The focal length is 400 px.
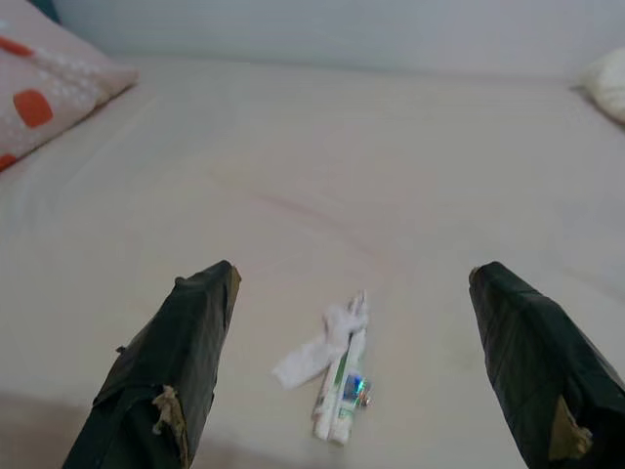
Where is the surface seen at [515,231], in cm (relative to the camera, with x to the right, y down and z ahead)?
(23.5, -0.1, 46.6)

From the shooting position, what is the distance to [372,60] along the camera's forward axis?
0.893 metres

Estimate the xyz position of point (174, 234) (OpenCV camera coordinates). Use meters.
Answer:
(-0.165, 0.003, 0.481)

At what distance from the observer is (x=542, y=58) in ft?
2.722

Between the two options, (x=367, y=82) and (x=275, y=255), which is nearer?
(x=275, y=255)

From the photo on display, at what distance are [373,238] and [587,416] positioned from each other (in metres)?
0.390

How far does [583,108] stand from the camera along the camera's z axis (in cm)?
73.6

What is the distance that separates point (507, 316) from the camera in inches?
3.35

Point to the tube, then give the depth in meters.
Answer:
(337, 384), 0.307 meters

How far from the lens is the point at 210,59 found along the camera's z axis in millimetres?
959

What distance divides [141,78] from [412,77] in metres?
0.593

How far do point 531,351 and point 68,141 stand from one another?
80.7 cm

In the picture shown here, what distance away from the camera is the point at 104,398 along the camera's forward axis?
0.061 meters

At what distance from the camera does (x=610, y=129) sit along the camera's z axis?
0.678 m

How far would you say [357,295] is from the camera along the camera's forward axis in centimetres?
37.4

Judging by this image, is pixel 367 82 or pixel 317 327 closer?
pixel 317 327

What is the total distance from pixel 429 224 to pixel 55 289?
16.59 inches

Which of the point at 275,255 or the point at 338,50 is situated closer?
the point at 275,255
